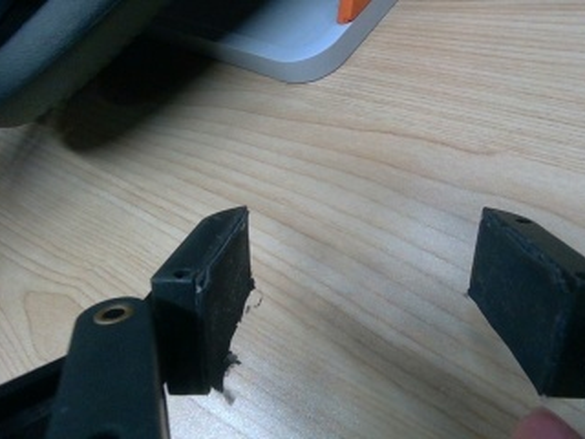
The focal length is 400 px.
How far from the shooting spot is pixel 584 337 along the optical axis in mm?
64

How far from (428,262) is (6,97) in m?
0.164

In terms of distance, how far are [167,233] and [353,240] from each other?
0.078 meters

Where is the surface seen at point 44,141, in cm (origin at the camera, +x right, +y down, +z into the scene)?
(-13.7, -4.3, 23.1)

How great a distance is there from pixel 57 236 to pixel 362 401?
154 millimetres

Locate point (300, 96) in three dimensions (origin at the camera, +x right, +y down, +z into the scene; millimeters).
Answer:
(4, -56, 179)

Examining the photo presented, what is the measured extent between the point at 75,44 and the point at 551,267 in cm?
16.3

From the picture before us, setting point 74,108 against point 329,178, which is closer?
point 329,178

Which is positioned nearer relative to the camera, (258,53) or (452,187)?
(452,187)

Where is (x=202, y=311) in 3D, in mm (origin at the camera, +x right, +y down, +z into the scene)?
(-15, 16, 69)

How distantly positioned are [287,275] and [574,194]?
0.312 feet

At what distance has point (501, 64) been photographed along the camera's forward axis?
150mm

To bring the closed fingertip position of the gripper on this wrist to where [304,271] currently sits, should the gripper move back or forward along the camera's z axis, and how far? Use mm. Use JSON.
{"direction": "forward", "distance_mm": 24}

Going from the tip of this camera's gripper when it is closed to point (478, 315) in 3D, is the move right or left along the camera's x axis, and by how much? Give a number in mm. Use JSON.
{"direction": "right", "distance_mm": 36}

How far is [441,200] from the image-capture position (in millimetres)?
131

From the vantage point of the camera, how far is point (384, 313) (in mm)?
119

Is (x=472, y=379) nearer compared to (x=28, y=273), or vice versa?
(x=472, y=379)

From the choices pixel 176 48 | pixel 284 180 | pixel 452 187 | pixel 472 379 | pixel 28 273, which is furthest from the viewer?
pixel 176 48

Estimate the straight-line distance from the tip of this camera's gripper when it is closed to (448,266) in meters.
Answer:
0.033

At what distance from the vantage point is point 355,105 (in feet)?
0.543

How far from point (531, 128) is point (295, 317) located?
104 mm

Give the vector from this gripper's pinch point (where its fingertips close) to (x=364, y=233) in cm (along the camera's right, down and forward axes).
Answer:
(0.7, -0.2, 2.3)

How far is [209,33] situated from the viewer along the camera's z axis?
210 mm

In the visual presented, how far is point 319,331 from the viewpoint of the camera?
12.3 centimetres

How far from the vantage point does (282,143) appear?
16.9 cm

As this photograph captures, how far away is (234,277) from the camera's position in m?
0.089

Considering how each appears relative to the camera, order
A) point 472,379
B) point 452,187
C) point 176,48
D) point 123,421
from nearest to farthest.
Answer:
point 123,421 < point 472,379 < point 452,187 < point 176,48
